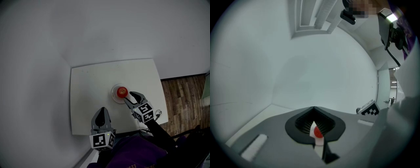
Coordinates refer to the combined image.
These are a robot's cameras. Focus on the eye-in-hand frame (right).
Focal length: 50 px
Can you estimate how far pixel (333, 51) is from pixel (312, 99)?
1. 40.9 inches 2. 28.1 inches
2
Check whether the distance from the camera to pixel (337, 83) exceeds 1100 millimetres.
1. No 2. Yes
1
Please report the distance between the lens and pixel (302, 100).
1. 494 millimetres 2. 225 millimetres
1
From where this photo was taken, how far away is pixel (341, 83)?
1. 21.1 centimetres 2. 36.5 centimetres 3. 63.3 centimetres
3
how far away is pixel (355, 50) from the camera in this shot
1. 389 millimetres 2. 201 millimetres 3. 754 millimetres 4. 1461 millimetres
3
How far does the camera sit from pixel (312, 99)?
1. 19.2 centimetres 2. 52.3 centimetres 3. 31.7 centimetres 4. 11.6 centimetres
2
